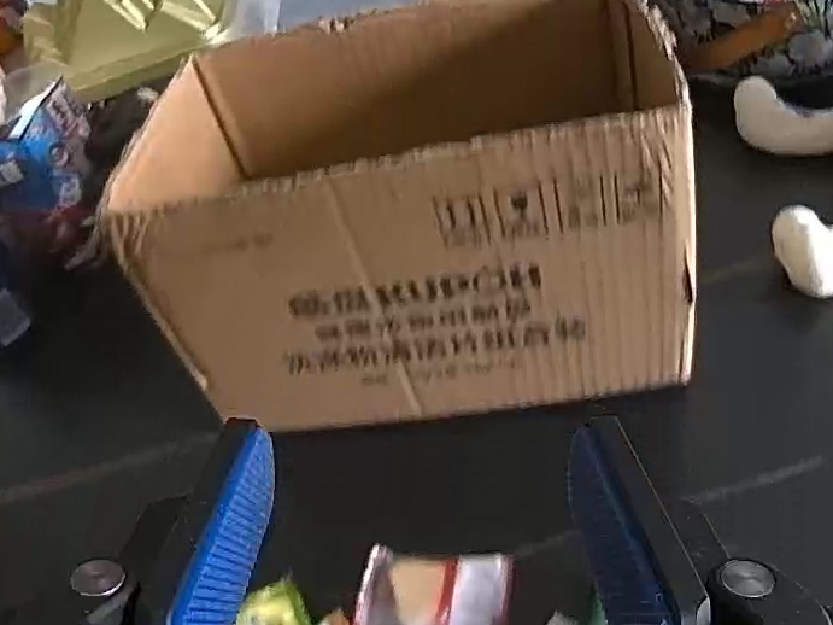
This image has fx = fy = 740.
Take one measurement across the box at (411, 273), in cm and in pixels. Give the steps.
Real span ≈ 20.5 cm
Edge pixels: (372, 13), (433, 416)
Span in pixels = √((433 − 372)² + (416 − 13)²) = 408 px
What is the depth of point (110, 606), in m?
0.07
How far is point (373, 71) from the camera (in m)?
0.39
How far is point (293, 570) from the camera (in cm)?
31.3
